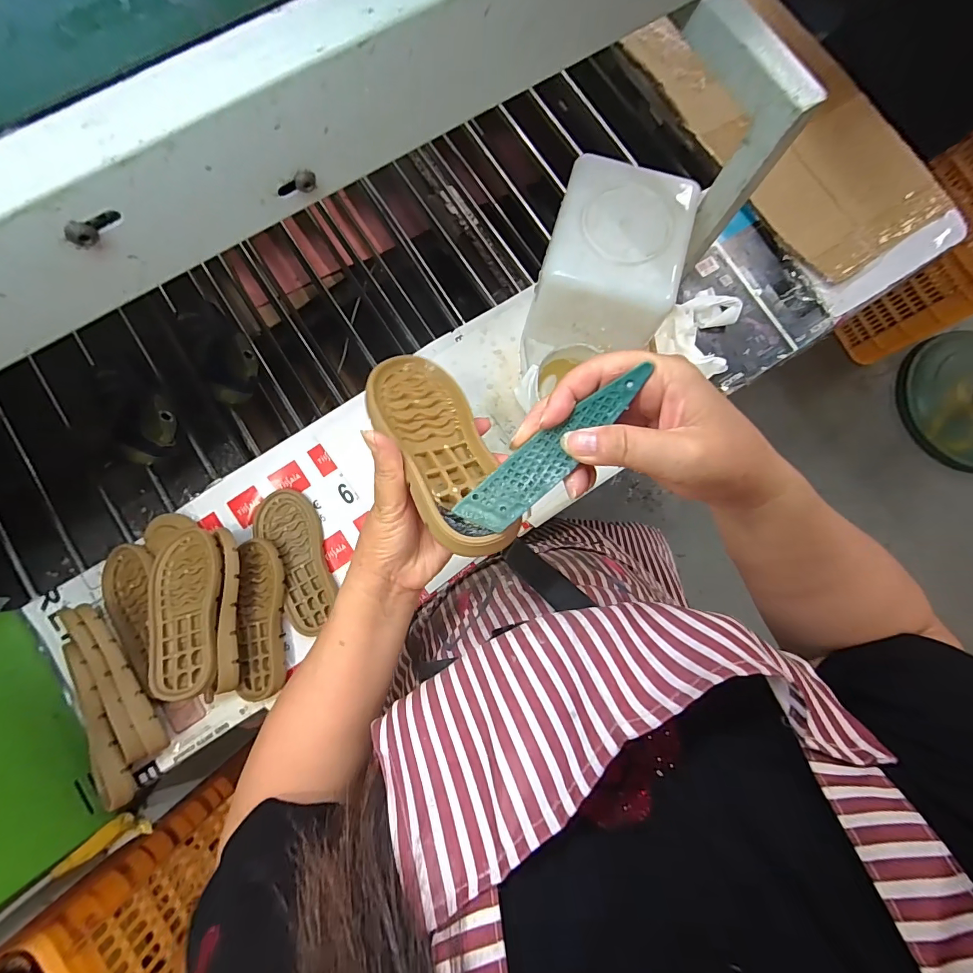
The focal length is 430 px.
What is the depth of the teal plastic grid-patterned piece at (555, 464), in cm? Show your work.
Edge pixels: (465, 532), (652, 363)
Actual size ~ 13.3 cm
Size in pixels = sqrt((652 - 465)**2 + (532 - 363)**2) = 252 px
Depth = focal length * actual size / size in pixels = 430 * 13.3 / 252 = 22.7 cm
